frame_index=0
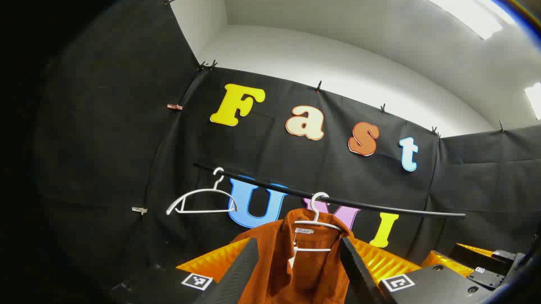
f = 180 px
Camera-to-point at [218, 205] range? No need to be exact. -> 36 inches
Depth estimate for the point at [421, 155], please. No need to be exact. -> 36 inches
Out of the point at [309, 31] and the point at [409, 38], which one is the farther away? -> the point at [309, 31]
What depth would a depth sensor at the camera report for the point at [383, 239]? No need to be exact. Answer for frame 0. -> 32 inches
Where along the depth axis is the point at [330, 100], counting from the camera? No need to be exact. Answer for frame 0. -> 43 inches
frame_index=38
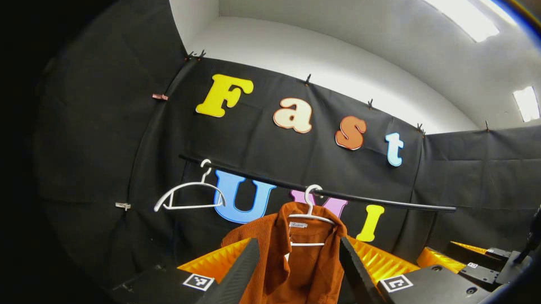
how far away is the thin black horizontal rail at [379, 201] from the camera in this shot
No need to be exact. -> 14 inches
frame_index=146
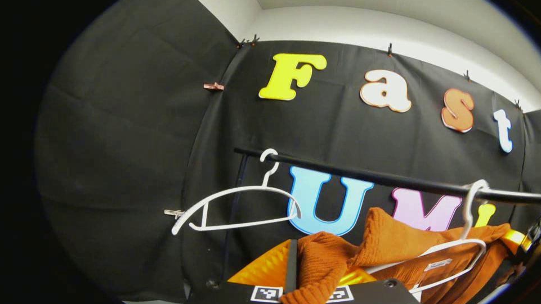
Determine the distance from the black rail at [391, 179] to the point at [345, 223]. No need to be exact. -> 19 inches
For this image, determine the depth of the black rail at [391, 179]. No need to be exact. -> 8 inches
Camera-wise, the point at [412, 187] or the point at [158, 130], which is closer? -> the point at [412, 187]
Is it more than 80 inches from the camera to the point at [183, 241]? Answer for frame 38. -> no
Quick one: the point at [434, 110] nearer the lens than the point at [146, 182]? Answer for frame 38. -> no
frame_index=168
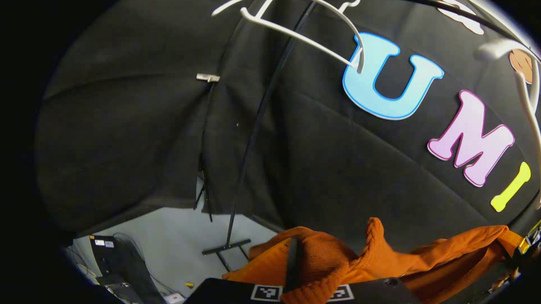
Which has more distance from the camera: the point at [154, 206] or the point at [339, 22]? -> the point at [154, 206]
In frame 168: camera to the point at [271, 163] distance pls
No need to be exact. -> 35 inches
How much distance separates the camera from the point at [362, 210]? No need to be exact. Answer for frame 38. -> 36 inches
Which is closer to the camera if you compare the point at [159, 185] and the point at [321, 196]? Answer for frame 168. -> the point at [321, 196]
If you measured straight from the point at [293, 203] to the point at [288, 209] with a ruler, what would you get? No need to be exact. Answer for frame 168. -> 2 inches
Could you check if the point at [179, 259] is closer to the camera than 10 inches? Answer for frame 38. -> no
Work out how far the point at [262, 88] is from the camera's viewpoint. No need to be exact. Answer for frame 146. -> 33 inches
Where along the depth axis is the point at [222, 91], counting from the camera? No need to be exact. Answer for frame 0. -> 44 inches
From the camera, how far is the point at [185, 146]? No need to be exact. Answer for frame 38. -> 37 inches
